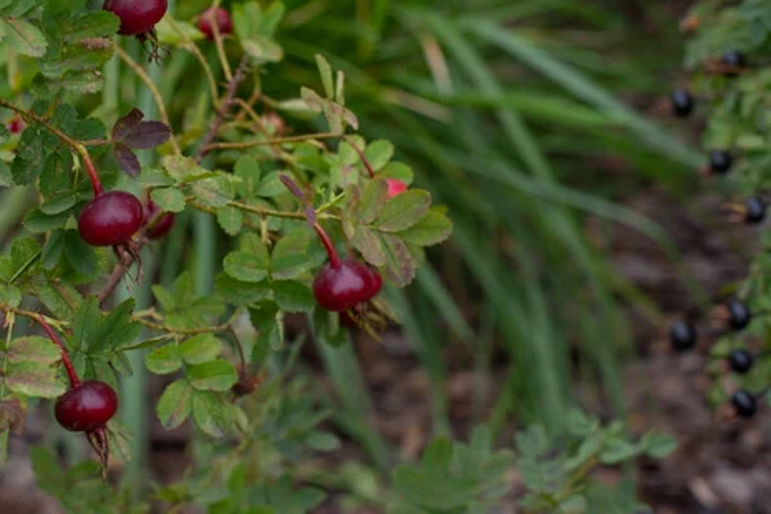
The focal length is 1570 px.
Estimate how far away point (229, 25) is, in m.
0.409
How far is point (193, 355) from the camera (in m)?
0.348
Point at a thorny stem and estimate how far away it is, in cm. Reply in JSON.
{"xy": [55, 133], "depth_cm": 32.2}
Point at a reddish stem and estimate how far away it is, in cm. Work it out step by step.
Location: (62, 352)
Opposite edges: (40, 317), (78, 385)
Apparent size = √((78 - 40)² + (385 - 317)²) = 78 px
Real size ≈ 1.6 cm
Depth = focal length × real size / apparent size = 1570 × 1.6 / 78 = 32.2 cm
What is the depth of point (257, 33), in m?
0.403
